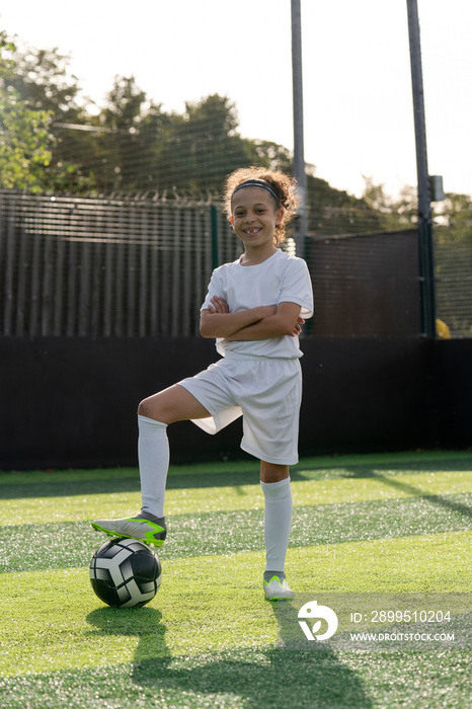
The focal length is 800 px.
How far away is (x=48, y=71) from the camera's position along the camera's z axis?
30750 millimetres

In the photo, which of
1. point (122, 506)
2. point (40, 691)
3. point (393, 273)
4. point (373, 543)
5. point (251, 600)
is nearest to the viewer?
point (40, 691)

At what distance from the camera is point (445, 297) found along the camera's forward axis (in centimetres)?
1009

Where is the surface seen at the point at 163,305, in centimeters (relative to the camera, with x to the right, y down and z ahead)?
(-81, -55, 901)

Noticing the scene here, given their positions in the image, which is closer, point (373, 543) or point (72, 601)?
point (72, 601)

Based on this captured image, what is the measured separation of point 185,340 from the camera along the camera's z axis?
888 centimetres

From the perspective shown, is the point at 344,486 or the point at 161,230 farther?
the point at 161,230

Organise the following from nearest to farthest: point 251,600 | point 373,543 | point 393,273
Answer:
point 251,600, point 373,543, point 393,273

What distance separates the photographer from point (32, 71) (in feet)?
99.2

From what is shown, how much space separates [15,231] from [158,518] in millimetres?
6065

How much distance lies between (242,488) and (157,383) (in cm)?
209

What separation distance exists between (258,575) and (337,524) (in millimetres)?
1595

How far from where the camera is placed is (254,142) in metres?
28.2

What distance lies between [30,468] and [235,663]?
20.6ft

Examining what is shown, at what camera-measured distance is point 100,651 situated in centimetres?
253

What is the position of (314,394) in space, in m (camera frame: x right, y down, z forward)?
(0.92, 0.47, 9.42)

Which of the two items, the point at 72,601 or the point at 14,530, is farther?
the point at 14,530

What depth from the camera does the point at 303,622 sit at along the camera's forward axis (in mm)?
2822

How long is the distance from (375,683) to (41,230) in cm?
710

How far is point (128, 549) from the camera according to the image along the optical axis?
3156mm

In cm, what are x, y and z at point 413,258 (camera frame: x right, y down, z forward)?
(227, -122, 1022)

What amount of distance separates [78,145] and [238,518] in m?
22.7

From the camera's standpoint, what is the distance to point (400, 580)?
11.4 ft
